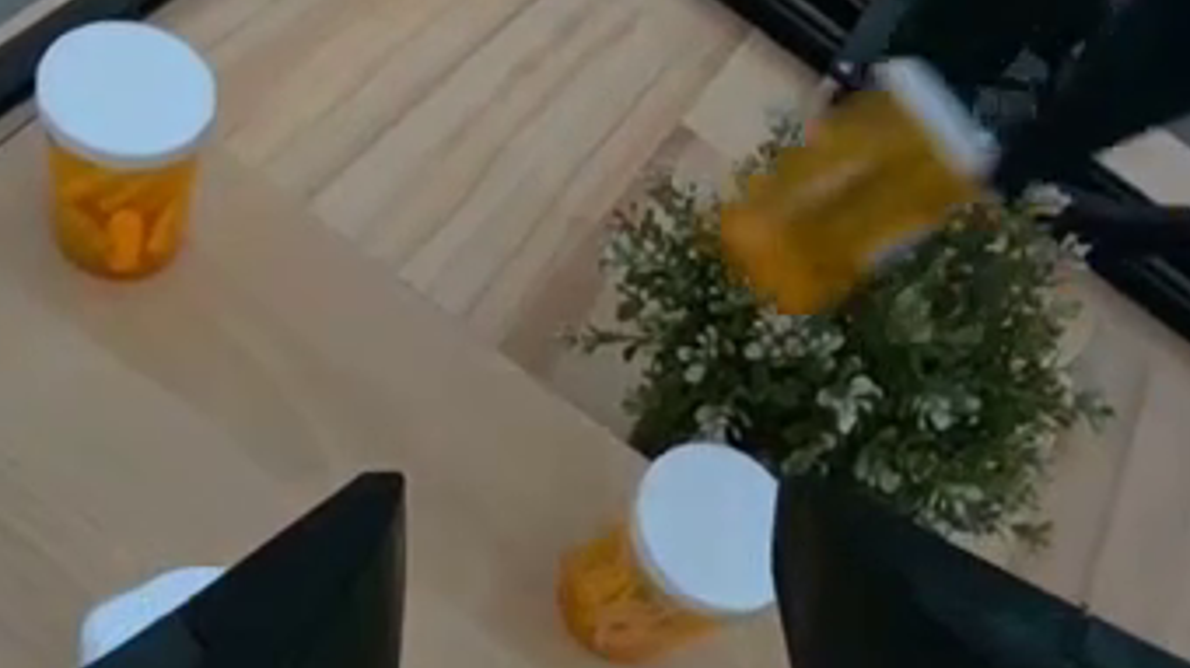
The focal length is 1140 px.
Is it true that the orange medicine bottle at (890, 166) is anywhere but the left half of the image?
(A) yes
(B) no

A

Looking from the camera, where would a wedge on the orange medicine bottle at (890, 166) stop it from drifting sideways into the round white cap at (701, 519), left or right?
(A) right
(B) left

B

